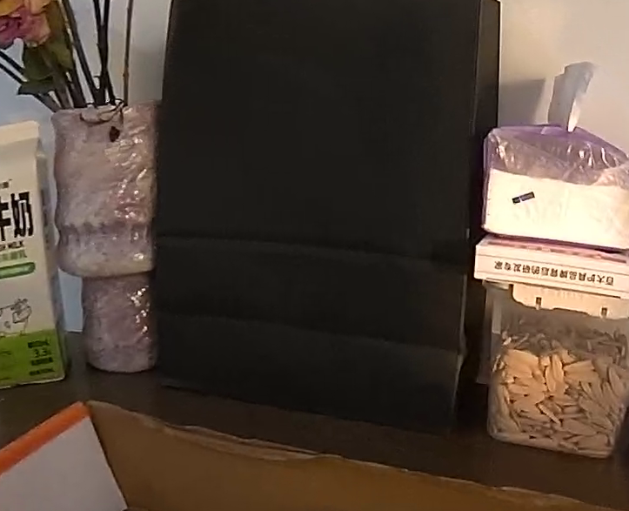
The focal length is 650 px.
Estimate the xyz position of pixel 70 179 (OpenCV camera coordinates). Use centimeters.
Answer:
(-20.8, -7.4, 53.2)

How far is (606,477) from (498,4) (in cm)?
36.6

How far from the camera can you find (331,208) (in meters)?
0.461

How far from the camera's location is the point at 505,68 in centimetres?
50.5

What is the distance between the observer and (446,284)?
431 mm

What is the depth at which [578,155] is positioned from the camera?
368mm

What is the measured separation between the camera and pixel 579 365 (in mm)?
401

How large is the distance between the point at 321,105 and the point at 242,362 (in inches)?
8.18

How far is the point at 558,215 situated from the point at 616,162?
5.0cm

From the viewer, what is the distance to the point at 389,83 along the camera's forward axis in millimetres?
429

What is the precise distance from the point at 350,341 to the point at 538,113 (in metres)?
0.240

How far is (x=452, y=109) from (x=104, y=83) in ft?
0.913

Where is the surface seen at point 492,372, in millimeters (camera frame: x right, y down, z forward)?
(123, 79, 431)

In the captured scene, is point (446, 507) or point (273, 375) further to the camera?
point (273, 375)

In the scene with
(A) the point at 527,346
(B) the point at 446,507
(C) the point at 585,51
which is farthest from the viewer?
(C) the point at 585,51

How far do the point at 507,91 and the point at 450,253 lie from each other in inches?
6.71

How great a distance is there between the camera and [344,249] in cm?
46.2

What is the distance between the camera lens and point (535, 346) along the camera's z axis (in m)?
0.413

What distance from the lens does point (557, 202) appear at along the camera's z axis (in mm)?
377

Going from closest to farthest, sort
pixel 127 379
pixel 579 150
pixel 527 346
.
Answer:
pixel 579 150 < pixel 527 346 < pixel 127 379

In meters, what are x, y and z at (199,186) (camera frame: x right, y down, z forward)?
(-0.089, -0.056, 0.504)

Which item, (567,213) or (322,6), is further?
(322,6)
